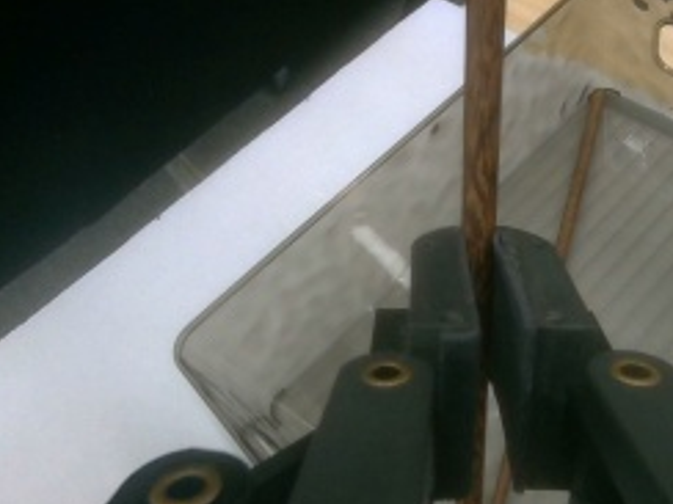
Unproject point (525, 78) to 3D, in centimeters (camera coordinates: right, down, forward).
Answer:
(9.3, -8.5, 28.2)

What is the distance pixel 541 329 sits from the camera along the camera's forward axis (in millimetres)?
67

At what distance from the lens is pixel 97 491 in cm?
30.9

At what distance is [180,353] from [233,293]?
29 mm

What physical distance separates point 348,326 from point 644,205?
0.158m

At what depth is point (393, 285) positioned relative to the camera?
30.2cm

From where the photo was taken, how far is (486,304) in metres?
0.086

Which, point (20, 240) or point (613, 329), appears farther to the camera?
point (20, 240)

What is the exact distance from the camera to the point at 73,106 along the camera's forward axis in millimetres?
951

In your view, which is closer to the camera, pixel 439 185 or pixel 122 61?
pixel 439 185

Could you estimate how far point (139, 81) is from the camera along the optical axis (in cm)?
98.7

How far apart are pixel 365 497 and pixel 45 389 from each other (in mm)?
347

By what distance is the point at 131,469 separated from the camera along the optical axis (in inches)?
12.12

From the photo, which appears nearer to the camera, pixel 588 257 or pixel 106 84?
pixel 588 257

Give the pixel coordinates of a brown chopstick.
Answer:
[481, 81]

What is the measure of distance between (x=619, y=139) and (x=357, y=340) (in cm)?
17.4

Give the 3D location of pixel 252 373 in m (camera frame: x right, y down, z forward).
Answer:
(-0.036, 0.054, 0.277)

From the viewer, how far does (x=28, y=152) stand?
3.144 feet
